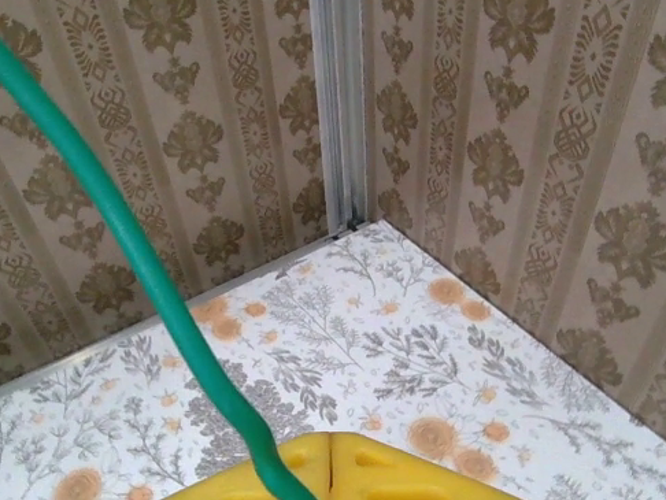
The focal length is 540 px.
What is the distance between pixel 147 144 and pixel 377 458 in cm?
52.8

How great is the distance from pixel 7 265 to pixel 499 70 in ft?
1.650

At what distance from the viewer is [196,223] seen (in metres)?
0.635

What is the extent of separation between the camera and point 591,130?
1.296 ft

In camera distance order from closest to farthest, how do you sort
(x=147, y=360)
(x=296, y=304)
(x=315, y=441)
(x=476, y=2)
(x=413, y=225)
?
(x=315, y=441)
(x=476, y=2)
(x=147, y=360)
(x=296, y=304)
(x=413, y=225)

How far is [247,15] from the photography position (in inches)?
21.14

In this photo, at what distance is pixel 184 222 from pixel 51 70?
0.709ft

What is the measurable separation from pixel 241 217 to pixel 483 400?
0.355 m

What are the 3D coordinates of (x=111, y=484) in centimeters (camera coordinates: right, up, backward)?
(-18.8, -19.9, -44.6)

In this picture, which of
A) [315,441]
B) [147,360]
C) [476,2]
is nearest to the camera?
[315,441]

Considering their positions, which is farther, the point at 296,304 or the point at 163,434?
the point at 296,304

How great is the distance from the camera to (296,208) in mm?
708

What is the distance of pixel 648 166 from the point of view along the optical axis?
1.210 feet

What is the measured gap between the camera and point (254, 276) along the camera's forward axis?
26.57 inches

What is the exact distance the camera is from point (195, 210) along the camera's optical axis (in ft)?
2.046

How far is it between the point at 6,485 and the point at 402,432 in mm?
346

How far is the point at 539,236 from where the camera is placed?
0.483 m

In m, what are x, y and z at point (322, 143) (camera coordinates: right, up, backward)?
(-0.013, 0.134, -0.672)

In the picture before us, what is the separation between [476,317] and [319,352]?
169mm

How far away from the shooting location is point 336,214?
735 mm

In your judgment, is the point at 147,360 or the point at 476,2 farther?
the point at 147,360

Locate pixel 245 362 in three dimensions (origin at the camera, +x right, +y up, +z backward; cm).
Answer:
(-8.8, -11.3, -53.8)

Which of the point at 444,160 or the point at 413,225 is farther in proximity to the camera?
the point at 413,225
